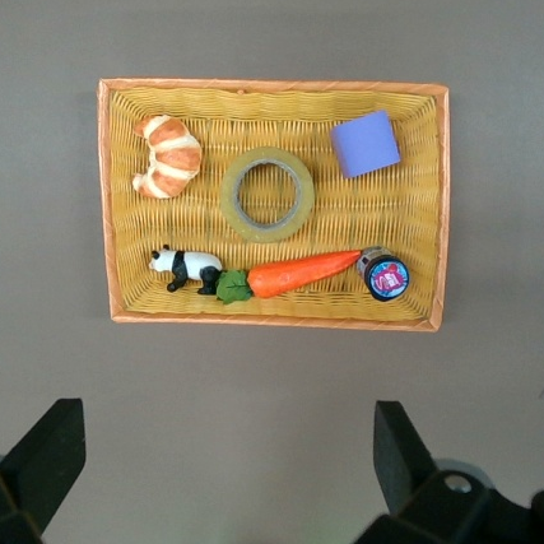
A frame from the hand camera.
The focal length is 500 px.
**Question:** The tape at pixel (257, 232) width (cm)?
**Answer:** ~10.9 centimetres

**Question:** Edge to edge, how wide is the basket (cm)?
**Answer:** ~27.9 centimetres

**Question:** The basket is how far from the camera (cm)?
**Answer:** ~62.3 centimetres

**Question:** Estimate how far the basket at pixel (393, 207) lies from the tape at pixel (257, 232) in the physical scene. Use cm.
**Answer:** ~17.7 centimetres

**Question:** Roughly how long would you say the basket is (cm)?
**Answer:** ~39.8 centimetres

